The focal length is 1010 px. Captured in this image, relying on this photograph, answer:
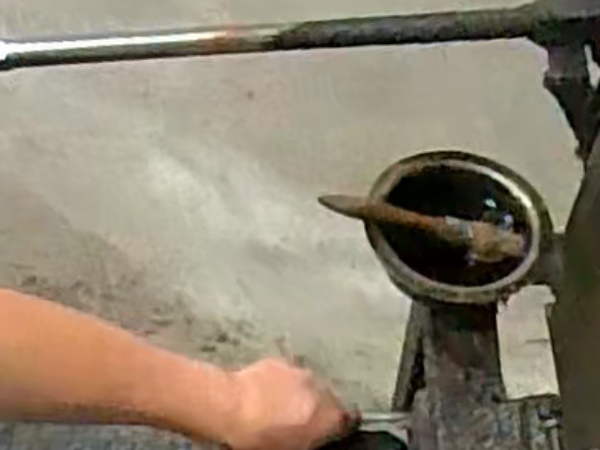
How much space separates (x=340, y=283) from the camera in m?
1.627

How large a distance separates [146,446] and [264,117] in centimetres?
71.4

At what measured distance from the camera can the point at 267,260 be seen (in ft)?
5.574

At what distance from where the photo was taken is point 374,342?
5.080 ft

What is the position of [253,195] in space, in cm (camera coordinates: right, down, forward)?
(-8.0, -5.1, 174.6)

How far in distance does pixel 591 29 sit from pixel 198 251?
119.7cm

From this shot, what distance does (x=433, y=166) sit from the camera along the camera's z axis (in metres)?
0.768

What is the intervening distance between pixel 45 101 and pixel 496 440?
1462 mm

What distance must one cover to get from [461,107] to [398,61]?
140 mm

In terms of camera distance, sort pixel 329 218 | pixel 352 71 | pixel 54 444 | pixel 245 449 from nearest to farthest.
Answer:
pixel 245 449
pixel 54 444
pixel 329 218
pixel 352 71

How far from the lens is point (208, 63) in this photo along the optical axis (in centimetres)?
187.0

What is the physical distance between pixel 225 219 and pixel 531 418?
1103 millimetres

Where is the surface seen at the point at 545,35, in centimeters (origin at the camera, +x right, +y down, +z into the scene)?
(15.3, -11.8, 62.4)

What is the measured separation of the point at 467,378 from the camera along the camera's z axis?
720 mm

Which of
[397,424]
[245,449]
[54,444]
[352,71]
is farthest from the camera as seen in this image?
[352,71]

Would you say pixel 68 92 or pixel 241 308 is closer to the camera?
pixel 241 308

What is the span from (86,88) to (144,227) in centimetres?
34.5

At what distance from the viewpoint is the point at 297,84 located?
1.869 metres

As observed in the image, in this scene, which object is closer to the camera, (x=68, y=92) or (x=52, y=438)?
(x=52, y=438)

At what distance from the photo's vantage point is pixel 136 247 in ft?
5.845

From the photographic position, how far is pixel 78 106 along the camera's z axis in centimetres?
193.7

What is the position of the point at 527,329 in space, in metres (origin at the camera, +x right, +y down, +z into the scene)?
(0.381, 0.176, 1.684)

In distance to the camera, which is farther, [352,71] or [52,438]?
[352,71]
